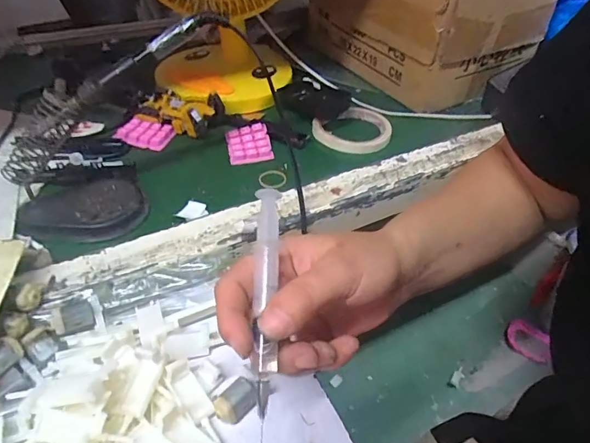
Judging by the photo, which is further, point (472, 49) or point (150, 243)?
point (472, 49)

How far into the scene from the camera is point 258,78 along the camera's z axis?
0.609 meters

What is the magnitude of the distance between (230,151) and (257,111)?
0.104m

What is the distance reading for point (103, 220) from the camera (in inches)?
16.28

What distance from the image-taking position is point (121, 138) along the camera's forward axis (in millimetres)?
516

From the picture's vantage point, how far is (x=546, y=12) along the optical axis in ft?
1.893

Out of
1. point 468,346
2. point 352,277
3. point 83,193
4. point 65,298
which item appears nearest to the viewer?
point 352,277

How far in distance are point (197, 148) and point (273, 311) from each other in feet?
1.139

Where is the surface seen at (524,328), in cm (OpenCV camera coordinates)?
(60.4, 28.1, 111.8)

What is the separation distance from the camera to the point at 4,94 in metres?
0.663

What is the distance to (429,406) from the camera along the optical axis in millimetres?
994

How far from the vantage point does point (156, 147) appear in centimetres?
51.8

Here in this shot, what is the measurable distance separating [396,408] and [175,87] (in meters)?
0.833

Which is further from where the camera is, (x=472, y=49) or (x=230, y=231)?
(x=472, y=49)

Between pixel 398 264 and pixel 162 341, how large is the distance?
17.7 centimetres

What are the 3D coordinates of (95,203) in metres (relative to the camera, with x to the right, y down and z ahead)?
(-0.196, -0.018, 0.433)

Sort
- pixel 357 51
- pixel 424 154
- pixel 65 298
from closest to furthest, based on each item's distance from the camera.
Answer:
pixel 65 298
pixel 424 154
pixel 357 51

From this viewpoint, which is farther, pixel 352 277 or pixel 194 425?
pixel 194 425

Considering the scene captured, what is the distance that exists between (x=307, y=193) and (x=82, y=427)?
27.6 cm

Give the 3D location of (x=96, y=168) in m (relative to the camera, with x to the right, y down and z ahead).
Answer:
(-0.212, -0.057, 0.474)

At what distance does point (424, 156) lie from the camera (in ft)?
1.628

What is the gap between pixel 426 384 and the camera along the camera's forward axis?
1.026 meters

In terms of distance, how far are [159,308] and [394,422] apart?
0.809 metres
